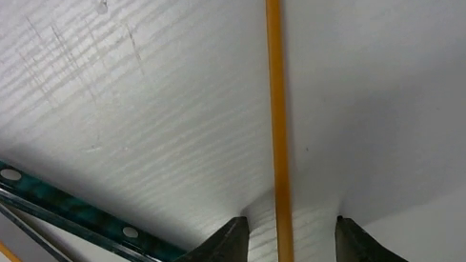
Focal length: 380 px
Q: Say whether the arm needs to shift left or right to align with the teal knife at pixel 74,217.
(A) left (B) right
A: A
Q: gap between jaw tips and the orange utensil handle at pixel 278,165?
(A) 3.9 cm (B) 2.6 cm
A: B
